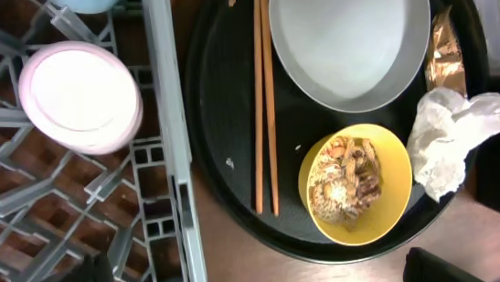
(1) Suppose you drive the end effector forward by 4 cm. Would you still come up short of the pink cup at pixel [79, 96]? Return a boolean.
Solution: true
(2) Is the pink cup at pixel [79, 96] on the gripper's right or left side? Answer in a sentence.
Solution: To grasp the pink cup at pixel [79, 96], the jaws have to slide left.
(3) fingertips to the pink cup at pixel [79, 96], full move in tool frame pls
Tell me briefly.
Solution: Move 9.8 cm left, 3.3 cm up and 8.9 cm forward.
